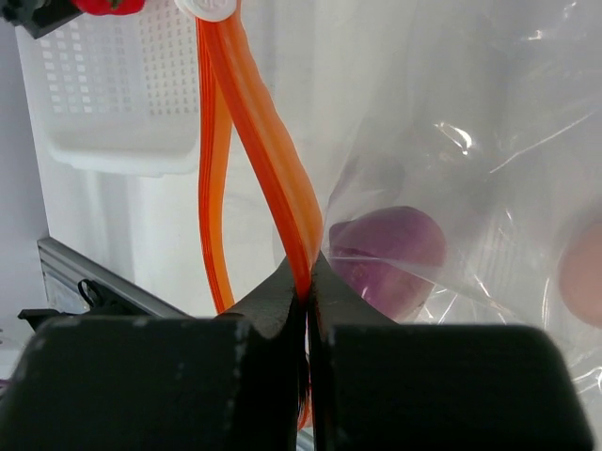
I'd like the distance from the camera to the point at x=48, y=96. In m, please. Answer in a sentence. Looking through the camera, the point at x=48, y=96 is about 0.376 m away.
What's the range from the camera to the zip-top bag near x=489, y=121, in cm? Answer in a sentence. Looking through the camera, the zip-top bag near x=489, y=121 is about 24.1 cm away.
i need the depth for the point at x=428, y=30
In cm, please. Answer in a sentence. Measured from the camera, the point at x=428, y=30 is 24.9 cm away.
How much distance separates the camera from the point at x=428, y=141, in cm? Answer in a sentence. Relative to the camera, the point at x=428, y=141 sits at a depth of 26.6 cm.
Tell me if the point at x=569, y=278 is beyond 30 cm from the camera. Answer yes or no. No
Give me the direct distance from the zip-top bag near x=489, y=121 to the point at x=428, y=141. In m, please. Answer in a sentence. Measured point to point, the zip-top bag near x=489, y=121 and the point at x=428, y=141 are 0.042 m apart.
